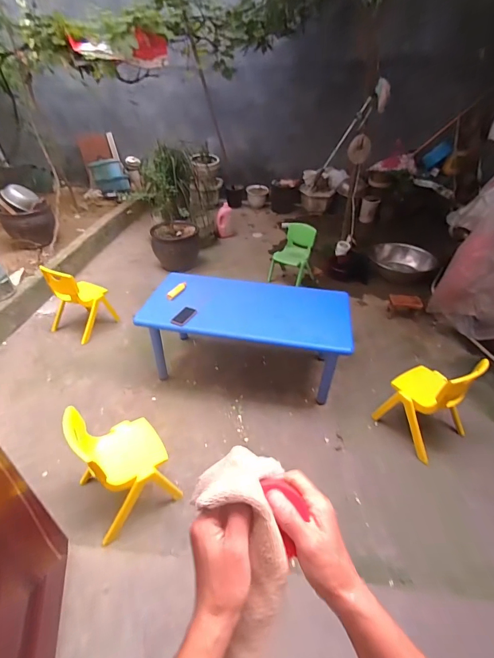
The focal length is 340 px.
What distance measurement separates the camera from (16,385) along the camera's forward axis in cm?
198.6

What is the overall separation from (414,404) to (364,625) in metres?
1.497

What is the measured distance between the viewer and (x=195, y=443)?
68.10 inches

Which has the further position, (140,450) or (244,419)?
(244,419)

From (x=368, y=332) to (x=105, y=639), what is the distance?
2148 millimetres

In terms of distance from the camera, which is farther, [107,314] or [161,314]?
[107,314]

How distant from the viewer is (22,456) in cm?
162.6

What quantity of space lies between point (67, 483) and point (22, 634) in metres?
0.680

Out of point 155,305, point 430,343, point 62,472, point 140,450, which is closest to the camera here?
point 140,450

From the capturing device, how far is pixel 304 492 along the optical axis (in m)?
0.375

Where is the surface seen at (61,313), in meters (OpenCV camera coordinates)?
(-1.316, -0.112, 2.430)

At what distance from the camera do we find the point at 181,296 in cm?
192.3

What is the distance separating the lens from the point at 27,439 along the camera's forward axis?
1.708 meters

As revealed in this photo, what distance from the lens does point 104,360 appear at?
2.146 meters

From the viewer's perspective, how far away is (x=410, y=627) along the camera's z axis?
1.188 m

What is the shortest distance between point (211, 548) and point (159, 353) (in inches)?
65.47

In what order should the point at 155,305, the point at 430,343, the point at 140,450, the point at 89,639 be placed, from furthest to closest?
the point at 430,343 > the point at 155,305 > the point at 140,450 > the point at 89,639

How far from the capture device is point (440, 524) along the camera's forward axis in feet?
4.745

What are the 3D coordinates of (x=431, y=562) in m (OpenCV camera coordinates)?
(0.746, 0.946, 1.387)

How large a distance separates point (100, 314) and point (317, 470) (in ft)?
5.530

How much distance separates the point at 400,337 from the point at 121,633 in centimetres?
218.4

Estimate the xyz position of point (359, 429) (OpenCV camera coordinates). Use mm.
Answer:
(589, 529, 1792)

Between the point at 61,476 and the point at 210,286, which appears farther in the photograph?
the point at 210,286
